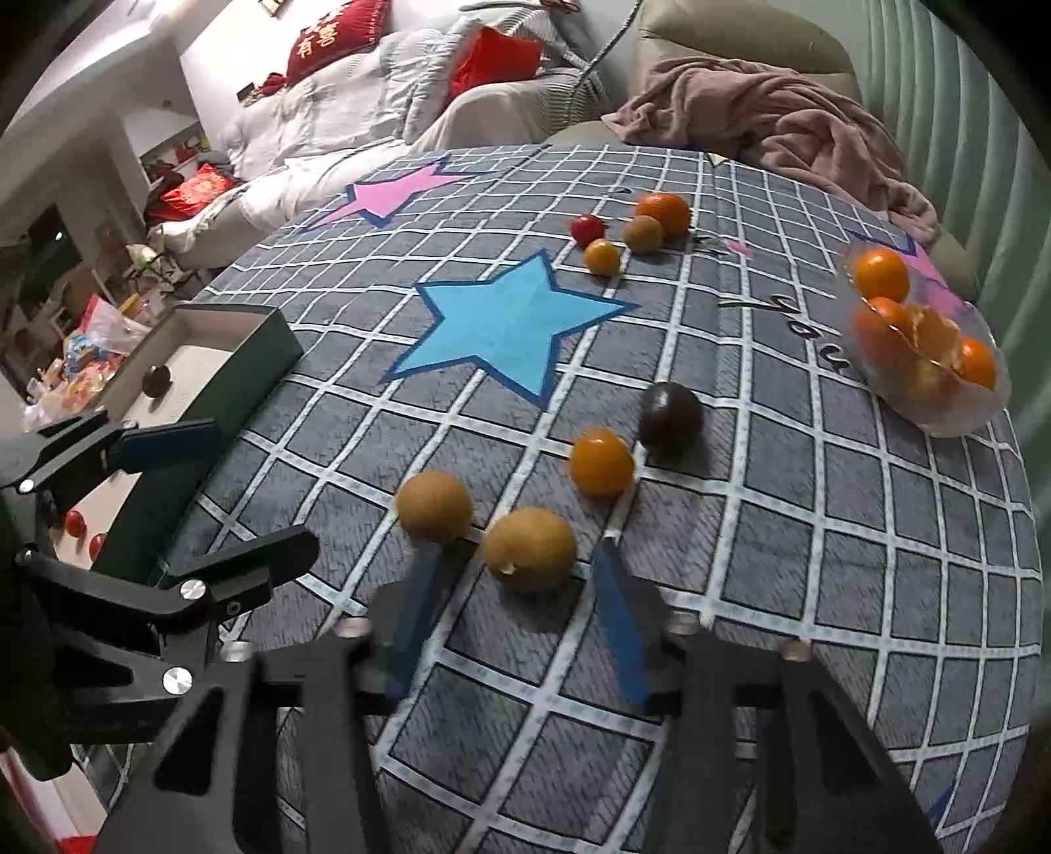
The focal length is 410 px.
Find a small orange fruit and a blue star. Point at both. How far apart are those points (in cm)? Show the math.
Small orange fruit: at (600, 460), depth ≈ 12.7 cm
Blue star: at (505, 324), depth ≈ 20.1 cm
Offset in the image plane ≈ 7.5 cm
Depth offset = 20.1 - 12.7 = 7.4 cm
Total distance = √(offset in the image plane² + depth offset²) = √(7.5² + 7.4²) = 10.5 cm
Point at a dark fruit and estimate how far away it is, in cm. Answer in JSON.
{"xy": [673, 413], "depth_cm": 13.2}
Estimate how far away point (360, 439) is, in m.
0.17
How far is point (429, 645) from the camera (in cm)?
11.6
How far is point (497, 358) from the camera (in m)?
0.19
